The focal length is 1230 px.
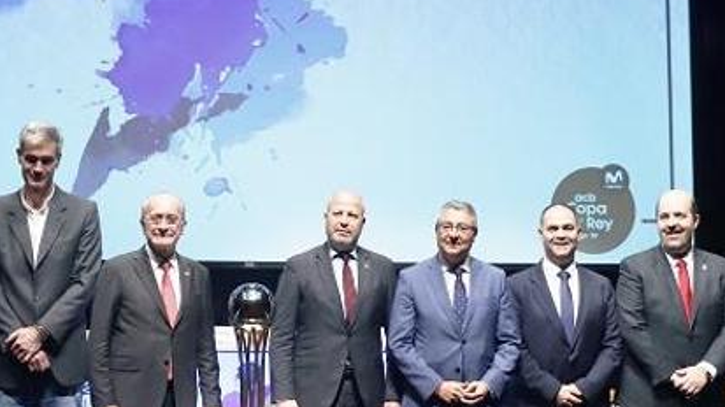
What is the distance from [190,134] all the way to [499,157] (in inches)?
60.1

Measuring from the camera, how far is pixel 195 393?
418 cm

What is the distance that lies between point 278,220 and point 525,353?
6.48 ft

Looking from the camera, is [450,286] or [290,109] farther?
[290,109]

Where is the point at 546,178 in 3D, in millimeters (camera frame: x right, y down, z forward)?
(906, -123, 6158)

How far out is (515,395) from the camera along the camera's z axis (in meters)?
4.41

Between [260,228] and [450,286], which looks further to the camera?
[260,228]

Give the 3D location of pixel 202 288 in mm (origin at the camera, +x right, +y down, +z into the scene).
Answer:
(-565, 300, 4309)

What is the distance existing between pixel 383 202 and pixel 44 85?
69.1 inches

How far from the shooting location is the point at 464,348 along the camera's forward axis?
432 centimetres

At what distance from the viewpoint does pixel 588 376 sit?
4376 mm

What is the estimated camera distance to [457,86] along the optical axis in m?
6.17

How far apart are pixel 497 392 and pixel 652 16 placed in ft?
8.91

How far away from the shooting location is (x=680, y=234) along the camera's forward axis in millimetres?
4468

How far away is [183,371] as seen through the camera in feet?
13.6

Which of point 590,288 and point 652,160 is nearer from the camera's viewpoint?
point 590,288

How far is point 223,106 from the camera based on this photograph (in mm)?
6070

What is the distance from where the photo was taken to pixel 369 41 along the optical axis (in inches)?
242

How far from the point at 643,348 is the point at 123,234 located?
8.85 feet

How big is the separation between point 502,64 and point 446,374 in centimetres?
233

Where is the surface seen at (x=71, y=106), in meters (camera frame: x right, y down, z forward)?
(-1.43, -0.48, 5.97)
